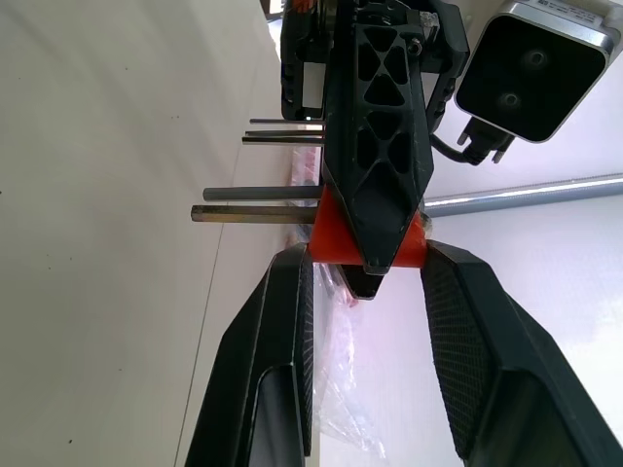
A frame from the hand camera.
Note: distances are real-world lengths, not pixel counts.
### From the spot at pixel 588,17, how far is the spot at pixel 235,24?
About 18.6 inches apart.

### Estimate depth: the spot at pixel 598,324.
26.5 inches, roughly.

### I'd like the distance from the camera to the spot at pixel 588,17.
4.9 inches or so.

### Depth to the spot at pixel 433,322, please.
It's 3.4 inches away.

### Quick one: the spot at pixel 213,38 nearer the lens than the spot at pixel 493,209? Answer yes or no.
Yes

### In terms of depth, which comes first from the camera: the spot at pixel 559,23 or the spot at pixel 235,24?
The spot at pixel 559,23.

